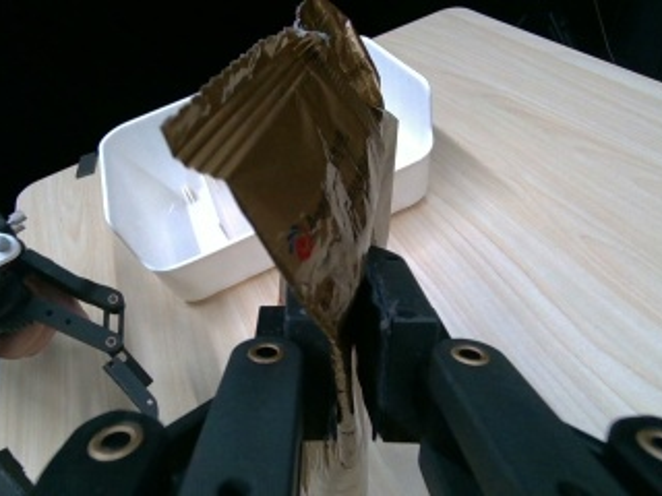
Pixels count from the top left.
How far is the crinkled bag located at (305,187) from where the picture was taken? Roughly is fine.
Answer: 68 mm
The white bin located at (170,222) and the surface at (514,466): which is further from the camera?
Answer: the white bin located at (170,222)
If I'm looking through this camera, how far away is the surface at (406,168)? Roughly is fine.
Answer: 319 mm
